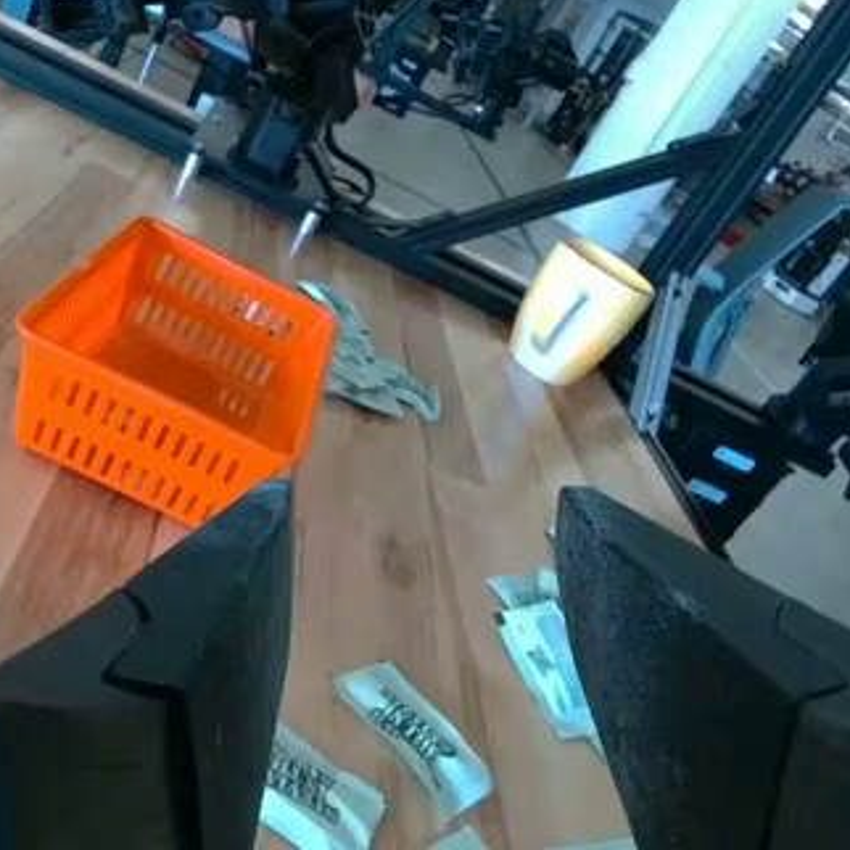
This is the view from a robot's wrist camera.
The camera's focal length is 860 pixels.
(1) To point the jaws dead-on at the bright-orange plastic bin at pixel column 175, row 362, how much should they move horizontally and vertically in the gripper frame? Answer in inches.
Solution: Left by 4.2 inches and down by 3.3 inches.
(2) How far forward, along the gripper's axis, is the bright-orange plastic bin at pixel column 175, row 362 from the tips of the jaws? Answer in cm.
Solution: About 32.0 centimetres.
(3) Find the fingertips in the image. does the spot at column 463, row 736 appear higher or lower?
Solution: Lower.
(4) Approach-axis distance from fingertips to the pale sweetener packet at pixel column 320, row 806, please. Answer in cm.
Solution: About 10.7 centimetres.
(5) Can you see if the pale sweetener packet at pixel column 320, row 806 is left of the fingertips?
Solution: Yep.
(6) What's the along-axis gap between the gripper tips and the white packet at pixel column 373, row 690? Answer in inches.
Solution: About 6.4 inches.
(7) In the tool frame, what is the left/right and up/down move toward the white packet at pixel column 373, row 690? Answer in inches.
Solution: Left by 0.2 inches and down by 6.3 inches.
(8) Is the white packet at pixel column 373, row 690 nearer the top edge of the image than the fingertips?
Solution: Nope.
